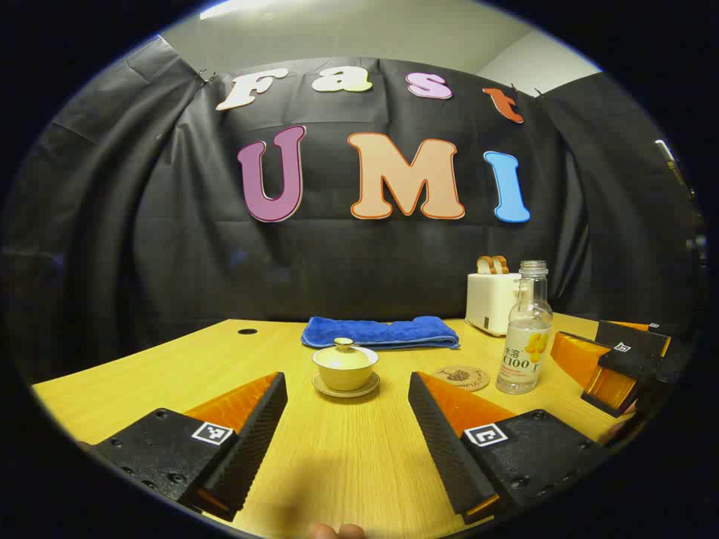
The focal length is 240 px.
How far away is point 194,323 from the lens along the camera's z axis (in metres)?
0.637

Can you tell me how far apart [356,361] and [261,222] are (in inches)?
22.63

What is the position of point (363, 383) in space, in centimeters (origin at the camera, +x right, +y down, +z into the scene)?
(0.6, 16.4, 27.7)

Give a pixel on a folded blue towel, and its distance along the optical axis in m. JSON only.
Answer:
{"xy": [381, 333], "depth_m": 0.470}

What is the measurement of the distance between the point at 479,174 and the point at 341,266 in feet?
1.822

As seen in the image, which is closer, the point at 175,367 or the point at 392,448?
the point at 392,448

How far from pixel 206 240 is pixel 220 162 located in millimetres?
308

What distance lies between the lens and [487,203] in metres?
0.666

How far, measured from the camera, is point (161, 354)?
0.321 metres

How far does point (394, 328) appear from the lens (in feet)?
1.775

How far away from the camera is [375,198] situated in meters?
0.647

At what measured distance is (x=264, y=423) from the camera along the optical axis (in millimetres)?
88

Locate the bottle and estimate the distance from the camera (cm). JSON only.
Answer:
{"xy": [525, 329], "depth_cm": 22.5}

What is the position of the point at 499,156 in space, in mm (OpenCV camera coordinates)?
(487, -451, 651)

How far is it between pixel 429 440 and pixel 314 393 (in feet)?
0.758

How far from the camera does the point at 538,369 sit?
0.217 meters

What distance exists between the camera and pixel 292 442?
0.550 ft

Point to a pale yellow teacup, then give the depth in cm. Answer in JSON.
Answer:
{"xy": [344, 367], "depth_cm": 26.3}

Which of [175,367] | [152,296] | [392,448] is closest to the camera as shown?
[392,448]

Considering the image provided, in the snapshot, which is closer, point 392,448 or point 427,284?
point 392,448
